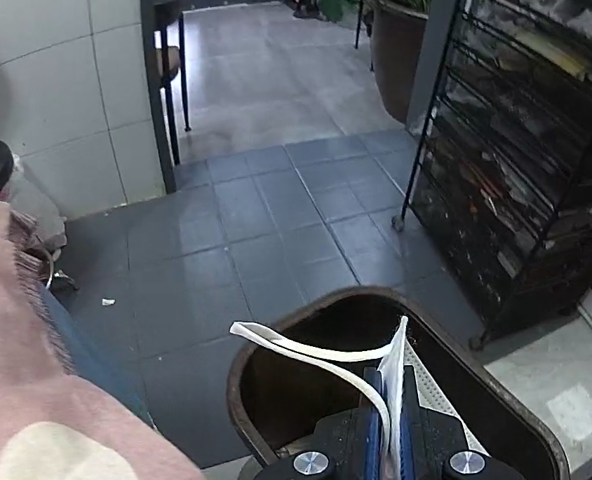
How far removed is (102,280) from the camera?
1127 millimetres

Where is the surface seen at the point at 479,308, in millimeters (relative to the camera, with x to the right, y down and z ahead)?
(451, 169, 991)

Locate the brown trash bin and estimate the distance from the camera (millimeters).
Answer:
[487,383], 353 millimeters

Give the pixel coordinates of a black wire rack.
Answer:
(550, 152)

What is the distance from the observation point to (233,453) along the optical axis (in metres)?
0.80

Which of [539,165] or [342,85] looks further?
[342,85]

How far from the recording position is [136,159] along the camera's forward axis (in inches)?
49.93

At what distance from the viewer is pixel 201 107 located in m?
2.16

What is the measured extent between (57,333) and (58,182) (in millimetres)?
1104

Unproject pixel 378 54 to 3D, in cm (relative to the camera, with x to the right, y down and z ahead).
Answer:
(35.7, -89.6, 190.8)

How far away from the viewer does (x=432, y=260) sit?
117.2 centimetres

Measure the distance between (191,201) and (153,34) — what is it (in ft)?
1.79

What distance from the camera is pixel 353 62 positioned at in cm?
264.8

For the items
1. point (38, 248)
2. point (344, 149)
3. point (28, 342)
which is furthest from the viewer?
point (344, 149)

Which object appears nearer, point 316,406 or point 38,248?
point 316,406

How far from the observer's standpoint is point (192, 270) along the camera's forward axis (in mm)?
1156

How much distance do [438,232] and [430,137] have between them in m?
0.26

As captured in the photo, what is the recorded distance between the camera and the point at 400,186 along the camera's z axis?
56.04 inches

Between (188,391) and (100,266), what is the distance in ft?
1.63
